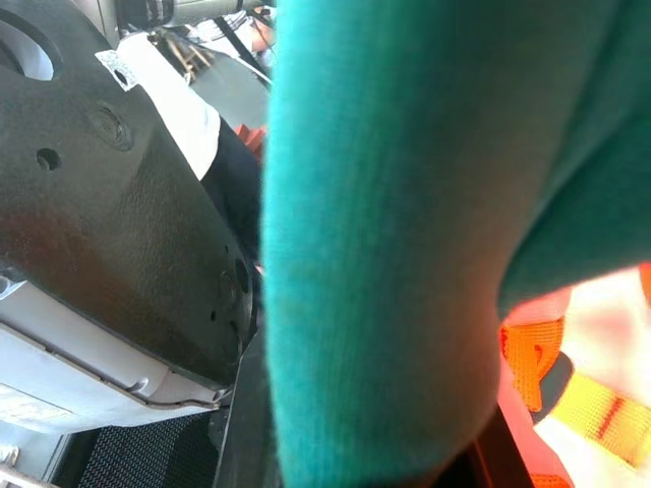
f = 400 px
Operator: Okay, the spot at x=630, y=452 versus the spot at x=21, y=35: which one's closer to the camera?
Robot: The spot at x=21, y=35 is closer.
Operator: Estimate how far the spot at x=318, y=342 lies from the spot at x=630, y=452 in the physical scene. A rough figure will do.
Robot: Approximately 26 cm.
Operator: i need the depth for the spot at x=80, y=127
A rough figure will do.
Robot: Roughly 19 cm.
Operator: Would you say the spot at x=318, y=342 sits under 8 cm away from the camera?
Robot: Yes.
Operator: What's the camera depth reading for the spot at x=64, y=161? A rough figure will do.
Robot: Roughly 17 cm from the viewpoint.
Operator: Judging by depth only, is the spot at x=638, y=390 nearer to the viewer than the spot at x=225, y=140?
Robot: Yes.
